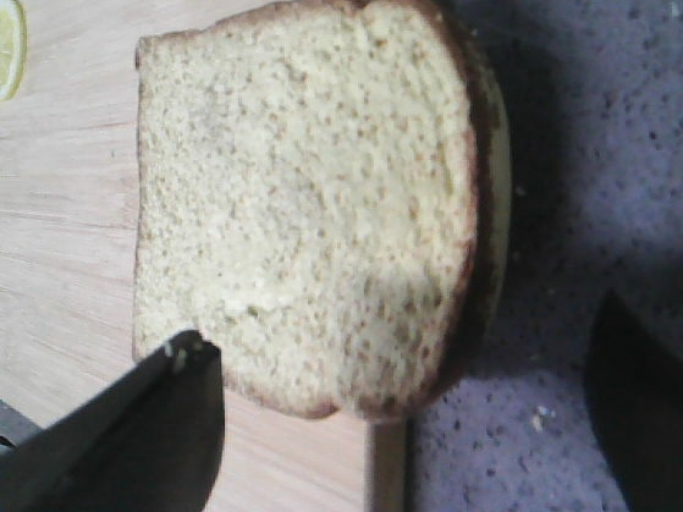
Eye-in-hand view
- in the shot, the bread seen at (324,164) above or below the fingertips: above
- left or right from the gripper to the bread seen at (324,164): left
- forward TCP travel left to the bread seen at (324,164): 5.5 cm
